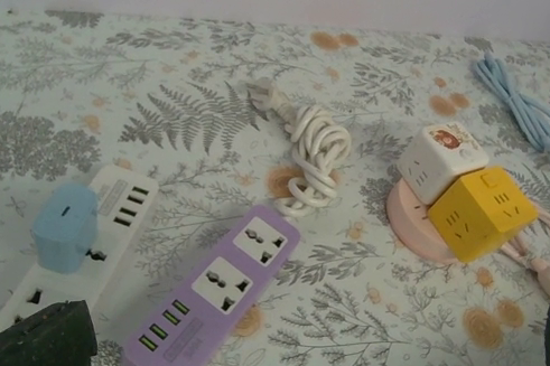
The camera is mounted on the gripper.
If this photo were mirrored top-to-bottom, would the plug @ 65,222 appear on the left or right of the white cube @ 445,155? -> Left.
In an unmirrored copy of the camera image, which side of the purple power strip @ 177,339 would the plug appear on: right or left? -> Left.
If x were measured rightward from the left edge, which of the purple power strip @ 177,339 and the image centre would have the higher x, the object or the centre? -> The centre.
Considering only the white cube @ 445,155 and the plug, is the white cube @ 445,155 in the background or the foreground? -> The background.
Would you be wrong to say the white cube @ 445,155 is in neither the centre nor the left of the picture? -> No.
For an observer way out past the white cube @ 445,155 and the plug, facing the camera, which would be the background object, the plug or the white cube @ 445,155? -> The plug.
